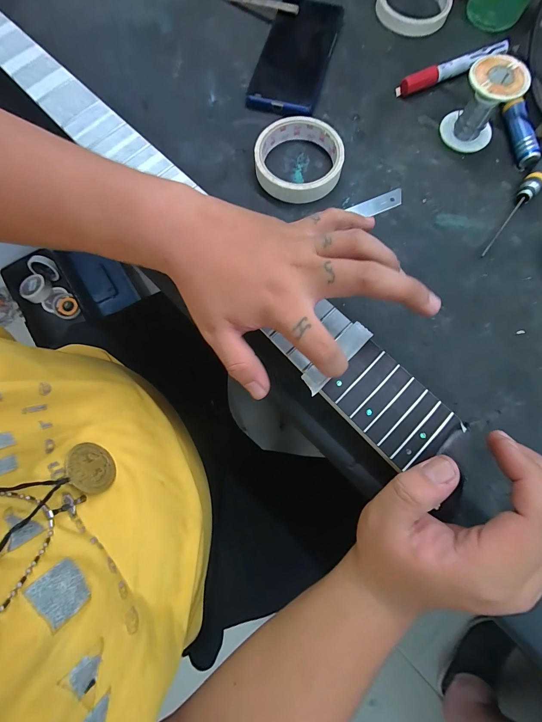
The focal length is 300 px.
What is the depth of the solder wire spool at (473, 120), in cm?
30.5
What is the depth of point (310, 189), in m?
0.302
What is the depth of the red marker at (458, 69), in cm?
34.0
